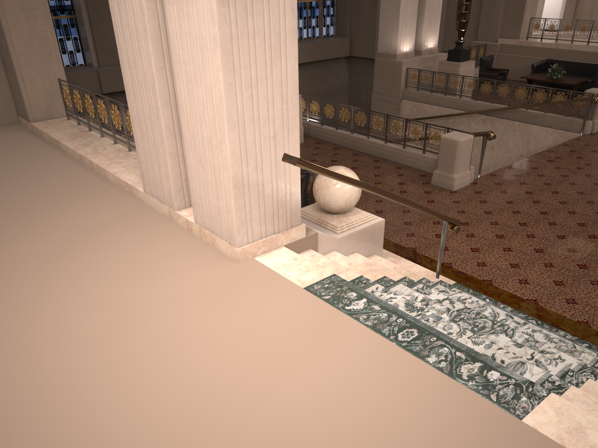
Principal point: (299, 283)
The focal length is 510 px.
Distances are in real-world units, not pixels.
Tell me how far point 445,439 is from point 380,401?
412 millimetres

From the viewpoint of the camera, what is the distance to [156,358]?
3.26 meters

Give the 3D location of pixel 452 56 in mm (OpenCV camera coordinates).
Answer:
(3953, -5837, 13266)

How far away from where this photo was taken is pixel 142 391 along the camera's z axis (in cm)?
300

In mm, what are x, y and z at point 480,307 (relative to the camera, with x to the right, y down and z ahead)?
(1621, 220, 4584)

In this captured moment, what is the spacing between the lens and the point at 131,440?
2688 millimetres

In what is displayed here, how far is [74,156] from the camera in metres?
6.84

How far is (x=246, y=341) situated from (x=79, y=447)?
46.0 inches

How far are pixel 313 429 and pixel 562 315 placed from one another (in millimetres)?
3635

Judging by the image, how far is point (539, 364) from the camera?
11.6ft

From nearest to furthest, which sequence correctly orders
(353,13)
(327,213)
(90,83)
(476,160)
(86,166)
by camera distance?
(327,213) < (86,166) < (476,160) < (90,83) < (353,13)

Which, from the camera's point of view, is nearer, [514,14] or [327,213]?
[327,213]

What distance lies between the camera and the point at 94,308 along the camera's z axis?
3.76 metres

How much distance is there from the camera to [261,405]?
9.48ft

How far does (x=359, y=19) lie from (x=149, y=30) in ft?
60.5

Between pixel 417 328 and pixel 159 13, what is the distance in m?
3.21

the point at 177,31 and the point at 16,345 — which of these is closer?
the point at 16,345

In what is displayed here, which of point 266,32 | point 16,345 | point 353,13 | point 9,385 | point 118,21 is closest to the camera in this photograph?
point 9,385

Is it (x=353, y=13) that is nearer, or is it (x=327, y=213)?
(x=327, y=213)

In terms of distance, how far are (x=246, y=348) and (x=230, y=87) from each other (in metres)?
1.85

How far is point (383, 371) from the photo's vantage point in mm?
3108

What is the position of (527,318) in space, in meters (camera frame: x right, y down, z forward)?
(2.20, 0.34, 4.95)

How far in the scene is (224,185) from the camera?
4077mm
